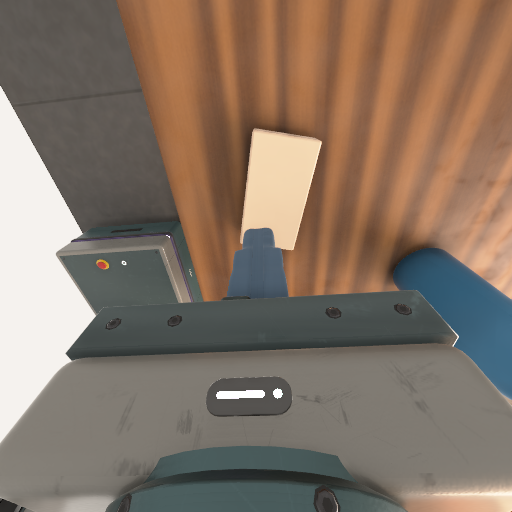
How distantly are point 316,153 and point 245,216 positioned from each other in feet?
0.284

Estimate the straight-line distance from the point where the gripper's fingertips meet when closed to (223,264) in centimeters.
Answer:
14.0

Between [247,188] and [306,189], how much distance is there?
0.056m

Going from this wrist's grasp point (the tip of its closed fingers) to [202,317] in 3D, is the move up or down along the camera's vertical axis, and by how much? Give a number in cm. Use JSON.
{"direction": "down", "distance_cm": 3.1}

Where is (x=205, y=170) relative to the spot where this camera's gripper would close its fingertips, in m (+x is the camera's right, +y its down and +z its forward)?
(-0.055, -0.077, 0.068)

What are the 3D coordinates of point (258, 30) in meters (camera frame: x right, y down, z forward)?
(0.002, -0.176, 0.175)

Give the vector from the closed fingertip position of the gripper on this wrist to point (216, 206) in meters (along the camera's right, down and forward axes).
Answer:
(-0.047, -0.044, 0.089)

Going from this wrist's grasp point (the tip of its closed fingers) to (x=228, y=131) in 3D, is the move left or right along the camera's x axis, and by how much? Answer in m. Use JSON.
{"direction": "left", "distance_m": 0.029}

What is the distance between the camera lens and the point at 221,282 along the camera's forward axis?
0.311m

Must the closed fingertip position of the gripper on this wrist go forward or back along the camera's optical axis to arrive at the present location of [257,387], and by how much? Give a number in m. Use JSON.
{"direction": "back", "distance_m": 0.112}

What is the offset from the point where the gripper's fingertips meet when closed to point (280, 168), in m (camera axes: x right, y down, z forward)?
(0.020, -0.068, 0.039)

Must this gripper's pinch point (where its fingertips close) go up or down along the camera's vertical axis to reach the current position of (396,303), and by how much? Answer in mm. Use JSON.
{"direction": "down", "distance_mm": 26}

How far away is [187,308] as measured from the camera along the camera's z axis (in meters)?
0.077

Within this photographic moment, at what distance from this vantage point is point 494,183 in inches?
9.17

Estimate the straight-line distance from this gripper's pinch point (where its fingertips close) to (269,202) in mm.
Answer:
71

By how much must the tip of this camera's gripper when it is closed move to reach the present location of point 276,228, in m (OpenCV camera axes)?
(0.019, -0.017, 0.071)

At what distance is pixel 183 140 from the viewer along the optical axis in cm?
21.8

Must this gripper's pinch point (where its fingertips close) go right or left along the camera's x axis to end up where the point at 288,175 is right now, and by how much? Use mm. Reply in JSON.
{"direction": "right", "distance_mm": 27}

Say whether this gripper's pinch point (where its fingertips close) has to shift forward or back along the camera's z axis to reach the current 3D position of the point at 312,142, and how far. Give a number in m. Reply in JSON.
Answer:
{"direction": "forward", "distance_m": 0.028}

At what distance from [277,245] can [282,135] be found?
0.106 metres
